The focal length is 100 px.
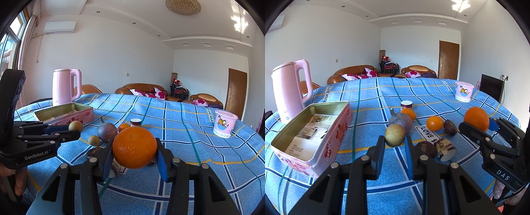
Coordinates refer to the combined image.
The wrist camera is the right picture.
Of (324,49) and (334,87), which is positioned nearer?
(334,87)

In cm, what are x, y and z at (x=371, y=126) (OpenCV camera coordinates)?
(-5.4, 3.0, 22.9)

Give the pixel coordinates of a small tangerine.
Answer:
(409, 113)

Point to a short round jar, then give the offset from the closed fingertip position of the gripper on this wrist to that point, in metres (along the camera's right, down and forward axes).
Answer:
(406,104), offset (0.034, -0.059, 0.148)

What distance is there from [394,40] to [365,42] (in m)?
1.38

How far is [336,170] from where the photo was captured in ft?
0.19

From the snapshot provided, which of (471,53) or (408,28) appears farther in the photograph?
(408,28)

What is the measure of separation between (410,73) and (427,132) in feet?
11.47

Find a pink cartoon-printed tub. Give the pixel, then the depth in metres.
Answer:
(464,91), 0.377 metres

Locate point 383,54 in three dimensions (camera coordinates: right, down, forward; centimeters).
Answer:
(-48.2, -267.1, 405.9)

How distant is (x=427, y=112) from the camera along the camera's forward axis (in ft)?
0.97

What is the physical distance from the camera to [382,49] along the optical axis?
13.081ft

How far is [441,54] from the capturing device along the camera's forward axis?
3394mm

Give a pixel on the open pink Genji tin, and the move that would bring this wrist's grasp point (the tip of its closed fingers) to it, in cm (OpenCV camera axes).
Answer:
(331, 137), offset (-10.5, 0.6, 1.1)

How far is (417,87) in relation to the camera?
18.42 inches

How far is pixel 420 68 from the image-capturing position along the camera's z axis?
356.7 centimetres

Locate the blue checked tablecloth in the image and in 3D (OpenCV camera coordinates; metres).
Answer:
(371, 92), at (-0.097, -0.085, 0.407)

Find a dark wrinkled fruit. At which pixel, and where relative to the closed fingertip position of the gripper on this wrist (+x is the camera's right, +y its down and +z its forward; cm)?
(426, 149), offset (4.9, 2.0, 1.1)

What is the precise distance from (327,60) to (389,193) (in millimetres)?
2829

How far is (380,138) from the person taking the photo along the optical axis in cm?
10.9

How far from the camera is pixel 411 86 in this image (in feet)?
1.53

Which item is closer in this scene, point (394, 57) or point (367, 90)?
point (367, 90)

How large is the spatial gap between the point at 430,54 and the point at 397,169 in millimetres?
4483
